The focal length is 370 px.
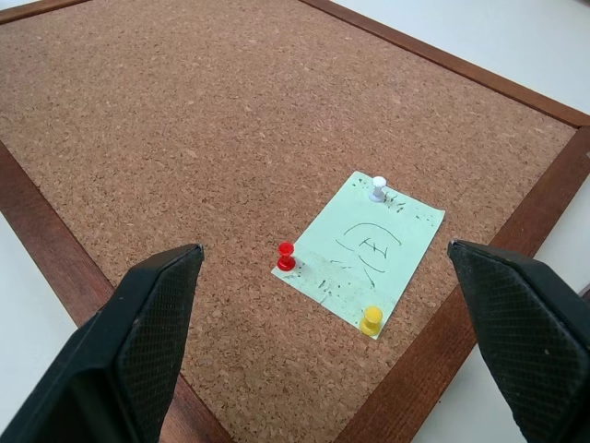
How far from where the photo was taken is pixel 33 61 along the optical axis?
0.244 meters

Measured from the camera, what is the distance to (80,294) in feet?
0.466

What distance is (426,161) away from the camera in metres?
0.201

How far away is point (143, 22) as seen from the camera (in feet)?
0.929

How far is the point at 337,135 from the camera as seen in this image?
0.691 ft

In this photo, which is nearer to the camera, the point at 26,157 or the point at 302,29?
the point at 26,157

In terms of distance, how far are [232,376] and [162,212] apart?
83 millimetres

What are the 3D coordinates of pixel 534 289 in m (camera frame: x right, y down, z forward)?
(0.047, 0.013, 0.069)

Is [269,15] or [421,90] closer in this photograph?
[421,90]

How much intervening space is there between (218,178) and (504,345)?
145 millimetres

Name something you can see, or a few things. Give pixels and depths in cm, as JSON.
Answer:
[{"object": "small pale green paper note", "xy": [364, 255], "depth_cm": 16.2}]

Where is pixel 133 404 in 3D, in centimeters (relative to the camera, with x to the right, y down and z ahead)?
(-2.7, 3.1, 6.2)

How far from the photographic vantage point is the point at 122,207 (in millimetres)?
172

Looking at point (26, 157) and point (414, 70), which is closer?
point (26, 157)

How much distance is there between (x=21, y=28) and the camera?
0.270m

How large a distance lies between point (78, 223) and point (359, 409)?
0.143m

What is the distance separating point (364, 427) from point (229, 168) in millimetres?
132

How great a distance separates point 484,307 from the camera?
0.280 feet
